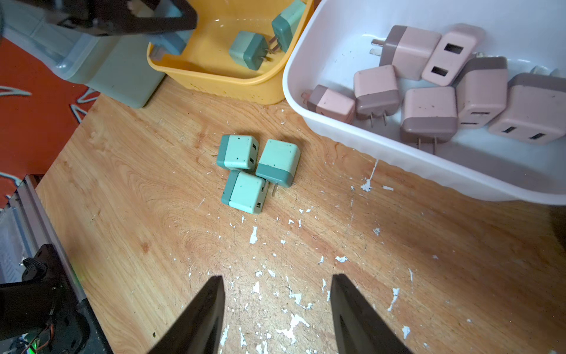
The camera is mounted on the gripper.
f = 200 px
true width of the mint green plug at (x=244, y=193): 0.050 m
the yellow plastic tub depth value: 0.346 m
